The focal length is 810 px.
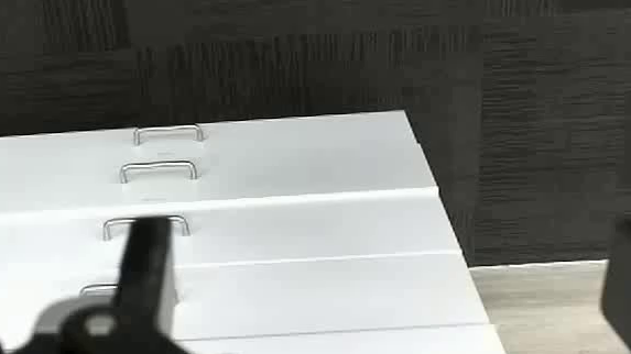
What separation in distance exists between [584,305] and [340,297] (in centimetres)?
98.2

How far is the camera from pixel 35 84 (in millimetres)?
1429

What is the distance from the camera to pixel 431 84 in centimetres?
147.5

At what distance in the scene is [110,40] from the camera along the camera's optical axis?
1401mm

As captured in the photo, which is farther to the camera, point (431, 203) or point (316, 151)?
point (316, 151)

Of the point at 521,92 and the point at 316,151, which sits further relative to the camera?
the point at 521,92

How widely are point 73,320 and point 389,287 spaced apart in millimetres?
815

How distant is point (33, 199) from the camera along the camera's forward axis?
1.143 m

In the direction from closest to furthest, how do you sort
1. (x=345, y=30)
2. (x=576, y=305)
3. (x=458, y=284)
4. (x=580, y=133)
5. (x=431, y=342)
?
(x=431, y=342), (x=458, y=284), (x=345, y=30), (x=580, y=133), (x=576, y=305)

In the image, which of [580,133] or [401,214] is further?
[580,133]

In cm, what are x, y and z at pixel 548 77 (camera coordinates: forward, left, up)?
(148.3, -41.2, 17.8)

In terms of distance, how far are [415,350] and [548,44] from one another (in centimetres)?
81.8

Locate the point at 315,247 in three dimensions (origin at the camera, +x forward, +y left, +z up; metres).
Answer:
(0.995, 0.001, -0.087)

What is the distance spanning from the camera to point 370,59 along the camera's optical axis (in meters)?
1.446

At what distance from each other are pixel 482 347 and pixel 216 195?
462 mm

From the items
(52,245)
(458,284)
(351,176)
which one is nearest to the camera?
(458,284)

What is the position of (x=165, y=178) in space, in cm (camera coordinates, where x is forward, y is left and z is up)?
(118.8, 22.4, -0.3)

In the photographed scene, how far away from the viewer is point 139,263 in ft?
0.441

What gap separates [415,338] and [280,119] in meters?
0.618

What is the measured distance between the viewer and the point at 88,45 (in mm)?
1402

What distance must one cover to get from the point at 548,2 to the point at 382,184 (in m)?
0.518

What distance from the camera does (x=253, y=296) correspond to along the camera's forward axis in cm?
90.7

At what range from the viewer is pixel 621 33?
4.774 feet
